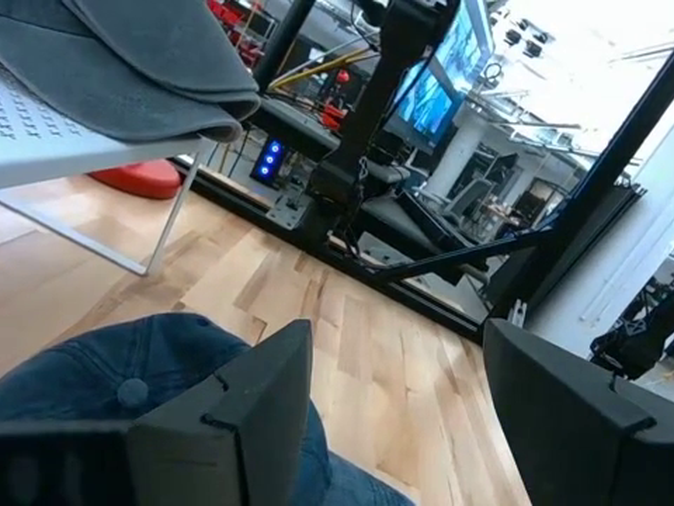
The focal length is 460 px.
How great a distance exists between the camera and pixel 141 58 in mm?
313

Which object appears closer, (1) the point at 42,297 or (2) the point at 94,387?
(2) the point at 94,387

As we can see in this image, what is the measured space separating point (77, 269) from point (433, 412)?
433 mm

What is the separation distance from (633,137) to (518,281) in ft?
1.08

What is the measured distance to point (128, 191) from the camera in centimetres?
64.6

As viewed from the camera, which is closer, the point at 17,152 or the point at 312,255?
the point at 17,152

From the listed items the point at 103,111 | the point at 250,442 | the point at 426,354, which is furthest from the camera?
the point at 426,354

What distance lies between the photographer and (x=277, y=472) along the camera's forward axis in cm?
7.9

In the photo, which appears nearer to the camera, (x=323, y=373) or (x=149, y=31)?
(x=149, y=31)

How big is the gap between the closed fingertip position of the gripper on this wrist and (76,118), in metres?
0.26

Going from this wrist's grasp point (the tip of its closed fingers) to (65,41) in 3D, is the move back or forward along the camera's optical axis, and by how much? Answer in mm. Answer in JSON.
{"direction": "forward", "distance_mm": 189}

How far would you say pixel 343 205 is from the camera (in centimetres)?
79.1

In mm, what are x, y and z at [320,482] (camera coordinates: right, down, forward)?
(-9, 138, 271)

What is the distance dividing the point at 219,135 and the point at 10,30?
14.1 centimetres

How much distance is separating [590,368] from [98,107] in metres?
0.31

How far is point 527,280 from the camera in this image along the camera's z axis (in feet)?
2.92

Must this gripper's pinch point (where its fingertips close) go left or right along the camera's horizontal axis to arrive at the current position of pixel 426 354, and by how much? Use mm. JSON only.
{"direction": "right", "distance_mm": 129}

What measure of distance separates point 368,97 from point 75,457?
0.70m

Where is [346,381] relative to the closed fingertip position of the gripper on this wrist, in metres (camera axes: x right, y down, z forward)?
(-0.004, 0.127, 0.410)

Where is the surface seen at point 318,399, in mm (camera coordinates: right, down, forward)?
(-18, 148, 457)

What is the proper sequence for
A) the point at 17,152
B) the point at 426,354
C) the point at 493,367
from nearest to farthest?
1. the point at 493,367
2. the point at 17,152
3. the point at 426,354

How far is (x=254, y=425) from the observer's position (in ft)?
0.22

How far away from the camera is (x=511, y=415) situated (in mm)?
89

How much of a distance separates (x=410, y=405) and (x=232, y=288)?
10.34 inches

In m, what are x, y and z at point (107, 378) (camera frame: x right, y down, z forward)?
(-0.137, 0.076, 0.277)

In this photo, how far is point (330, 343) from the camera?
0.58m

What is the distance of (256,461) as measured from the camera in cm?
6.9
